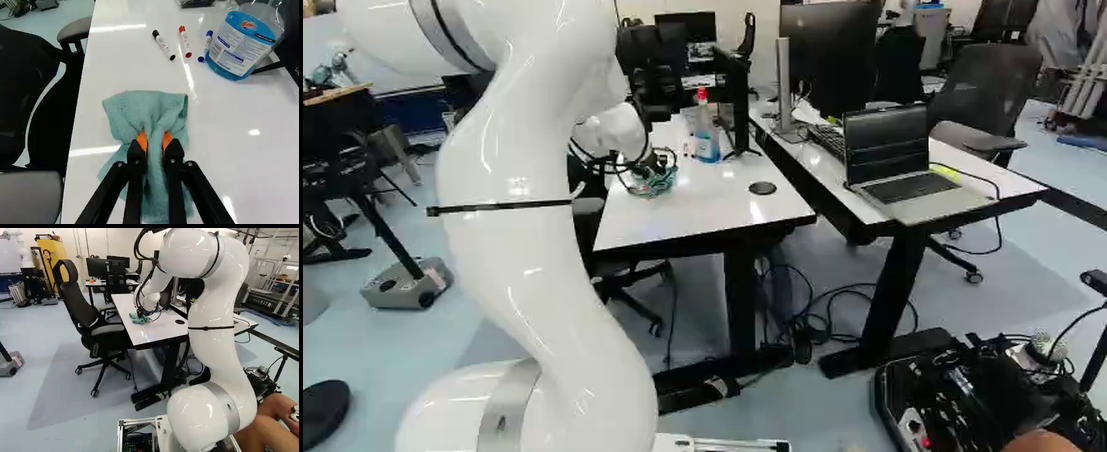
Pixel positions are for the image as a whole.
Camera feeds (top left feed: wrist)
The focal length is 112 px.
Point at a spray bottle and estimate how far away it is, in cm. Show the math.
Location: (240, 44)
Endpoints: (223, 21), (266, 57)
Apparent span = √((266 - 223)² + (57 - 21)²) = 56 px
True span ≈ 10.4 cm
Distance from the camera = focal length × true span / apparent span = 112 × 10.4 / 56 = 20.8 cm
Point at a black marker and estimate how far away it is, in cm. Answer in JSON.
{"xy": [164, 45], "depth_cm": 30.2}
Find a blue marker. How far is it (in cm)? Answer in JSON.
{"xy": [205, 45], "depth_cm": 29.7}
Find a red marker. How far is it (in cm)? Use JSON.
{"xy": [185, 42], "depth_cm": 30.5}
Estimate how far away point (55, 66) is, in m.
0.497
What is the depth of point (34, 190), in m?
0.179
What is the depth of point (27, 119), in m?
0.414
